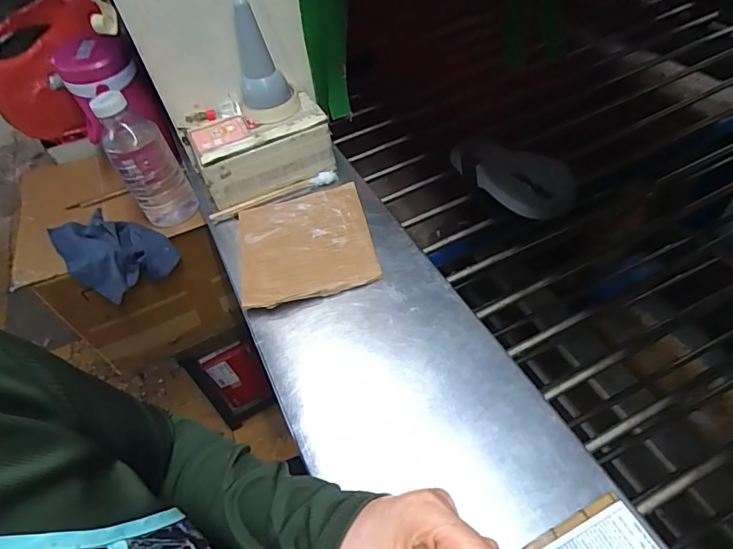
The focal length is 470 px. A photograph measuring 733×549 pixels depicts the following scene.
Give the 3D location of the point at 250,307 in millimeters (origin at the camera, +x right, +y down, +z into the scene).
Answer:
(-137, 40, 565)

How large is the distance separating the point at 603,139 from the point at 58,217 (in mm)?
996

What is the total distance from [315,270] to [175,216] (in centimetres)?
38.0

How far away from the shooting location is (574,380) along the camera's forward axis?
1.719 feet

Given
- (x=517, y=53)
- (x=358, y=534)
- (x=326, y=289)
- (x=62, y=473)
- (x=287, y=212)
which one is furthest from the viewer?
(x=517, y=53)

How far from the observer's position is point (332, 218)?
664mm

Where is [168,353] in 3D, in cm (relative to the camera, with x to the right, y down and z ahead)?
(-42.1, 16.9, 101.1)

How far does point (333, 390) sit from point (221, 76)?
48.0cm

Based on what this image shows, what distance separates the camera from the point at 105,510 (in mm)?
233

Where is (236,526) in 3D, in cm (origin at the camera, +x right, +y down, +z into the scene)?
(-8.5, 16.5, 31.1)

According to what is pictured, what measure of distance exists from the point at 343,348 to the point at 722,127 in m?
1.044

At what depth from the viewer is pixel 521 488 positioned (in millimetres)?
416

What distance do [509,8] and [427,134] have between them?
1.417ft

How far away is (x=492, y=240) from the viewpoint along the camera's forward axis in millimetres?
854

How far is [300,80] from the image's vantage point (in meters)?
0.745

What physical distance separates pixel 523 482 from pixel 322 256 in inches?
13.57

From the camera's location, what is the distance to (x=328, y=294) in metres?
0.579

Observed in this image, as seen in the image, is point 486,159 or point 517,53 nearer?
point 486,159

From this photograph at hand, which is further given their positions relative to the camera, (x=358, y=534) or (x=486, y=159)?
(x=486, y=159)

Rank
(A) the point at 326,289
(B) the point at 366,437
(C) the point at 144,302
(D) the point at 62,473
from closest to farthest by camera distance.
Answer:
1. (D) the point at 62,473
2. (B) the point at 366,437
3. (A) the point at 326,289
4. (C) the point at 144,302

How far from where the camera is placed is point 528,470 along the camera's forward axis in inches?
16.79

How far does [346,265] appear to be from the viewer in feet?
1.961

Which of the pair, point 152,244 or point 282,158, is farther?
point 152,244
